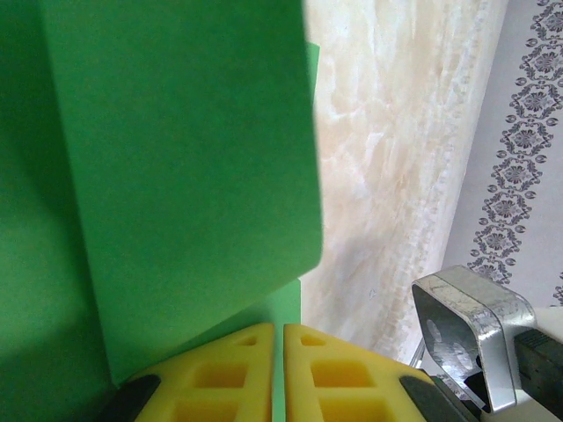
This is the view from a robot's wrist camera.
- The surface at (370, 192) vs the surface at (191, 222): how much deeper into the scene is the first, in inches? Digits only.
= 3.8
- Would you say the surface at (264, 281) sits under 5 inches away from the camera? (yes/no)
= yes
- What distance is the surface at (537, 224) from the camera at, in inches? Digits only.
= 22.2
